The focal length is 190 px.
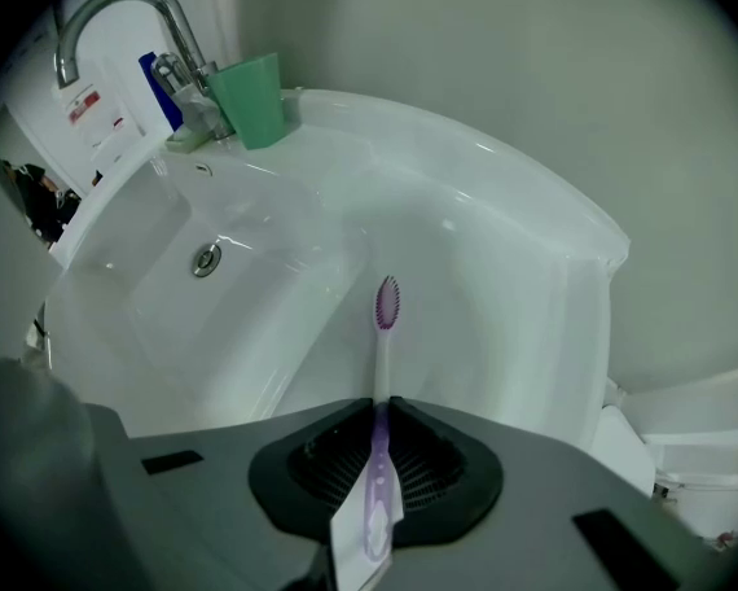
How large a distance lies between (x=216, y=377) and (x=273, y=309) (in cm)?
12.7

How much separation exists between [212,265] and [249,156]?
0.188 metres

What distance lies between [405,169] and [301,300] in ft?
0.638

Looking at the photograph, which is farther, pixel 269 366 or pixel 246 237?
pixel 246 237

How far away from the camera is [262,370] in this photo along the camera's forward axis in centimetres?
22.3

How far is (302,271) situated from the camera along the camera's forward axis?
0.255 m

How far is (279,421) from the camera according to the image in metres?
0.071

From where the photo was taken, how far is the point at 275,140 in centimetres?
18.5

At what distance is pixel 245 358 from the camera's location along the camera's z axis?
0.751 ft

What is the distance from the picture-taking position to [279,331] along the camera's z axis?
0.777ft

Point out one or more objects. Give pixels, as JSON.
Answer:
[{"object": "toothbrush", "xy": [383, 344]}, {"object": "white sink", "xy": [509, 228]}]

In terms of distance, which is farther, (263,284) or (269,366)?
(263,284)

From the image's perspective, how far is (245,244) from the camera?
0.288 m

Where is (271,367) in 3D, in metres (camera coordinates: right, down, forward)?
(-0.123, 0.089, 0.223)

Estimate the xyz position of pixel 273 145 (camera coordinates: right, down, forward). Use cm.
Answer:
(-11.3, -17.5, 18.7)

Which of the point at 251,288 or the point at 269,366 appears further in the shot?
the point at 251,288

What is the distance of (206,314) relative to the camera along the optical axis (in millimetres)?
253
